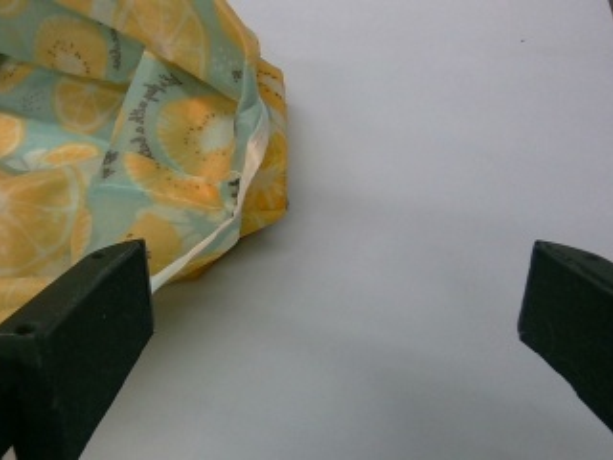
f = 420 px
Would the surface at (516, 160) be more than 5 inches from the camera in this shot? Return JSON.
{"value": true}

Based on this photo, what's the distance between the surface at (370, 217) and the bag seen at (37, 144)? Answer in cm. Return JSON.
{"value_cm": 17.6}

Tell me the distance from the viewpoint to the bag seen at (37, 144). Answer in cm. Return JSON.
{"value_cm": 21.3}

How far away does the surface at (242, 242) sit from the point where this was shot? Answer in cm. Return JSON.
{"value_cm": 17.5}

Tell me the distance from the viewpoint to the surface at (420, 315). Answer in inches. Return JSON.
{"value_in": 6.0}

